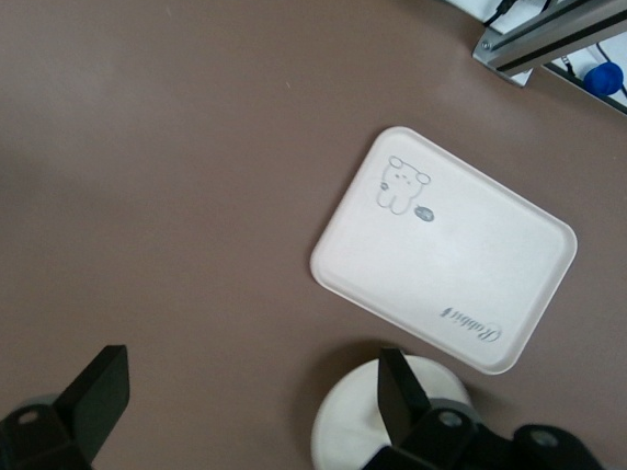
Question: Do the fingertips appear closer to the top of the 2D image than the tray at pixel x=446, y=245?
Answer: No

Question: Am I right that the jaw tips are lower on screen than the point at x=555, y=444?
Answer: No

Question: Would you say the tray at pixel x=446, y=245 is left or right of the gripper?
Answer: Right

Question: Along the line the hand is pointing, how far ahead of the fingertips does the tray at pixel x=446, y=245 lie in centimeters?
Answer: 37.3 cm

